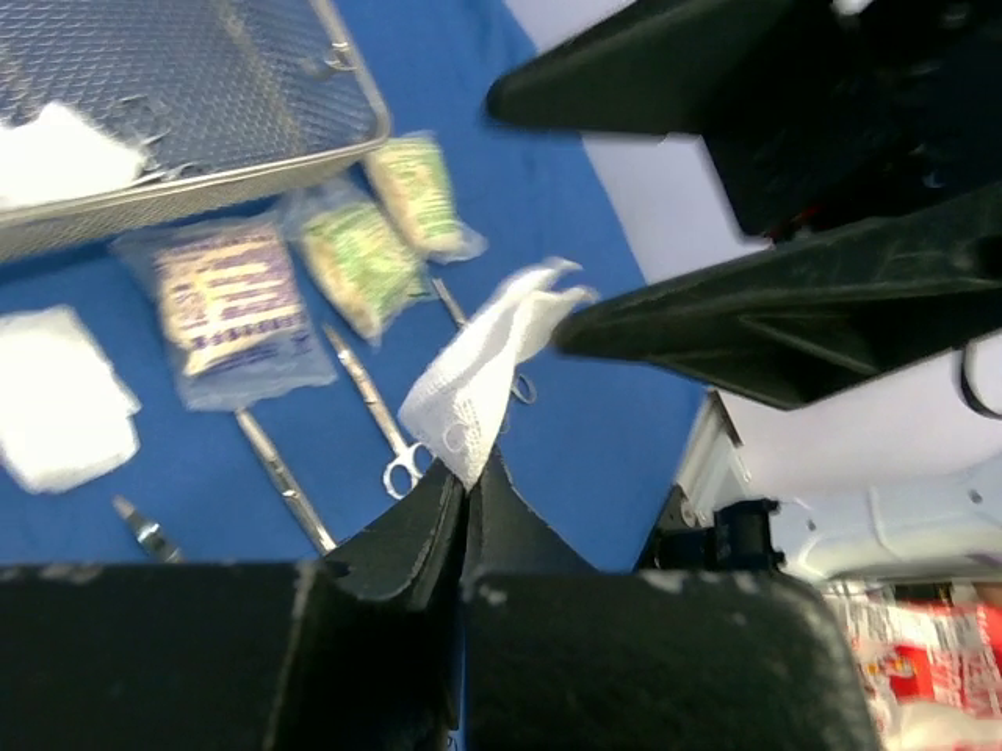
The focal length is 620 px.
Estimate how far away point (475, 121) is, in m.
0.606
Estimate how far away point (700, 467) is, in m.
0.783
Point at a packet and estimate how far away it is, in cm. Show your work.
Pixel: (216, 277)
Edges: (191, 226), (258, 399)
Size in pixels = √((258 - 191)² + (399 - 226)²) = 186 px
Actual size ≈ 10.5 cm
Distance from the camera = focal length × actual size / size in pixels = 620 × 10.5 / 186 = 35.0 cm
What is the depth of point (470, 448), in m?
0.110
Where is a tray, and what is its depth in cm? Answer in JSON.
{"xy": [259, 94], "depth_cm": 42.4}
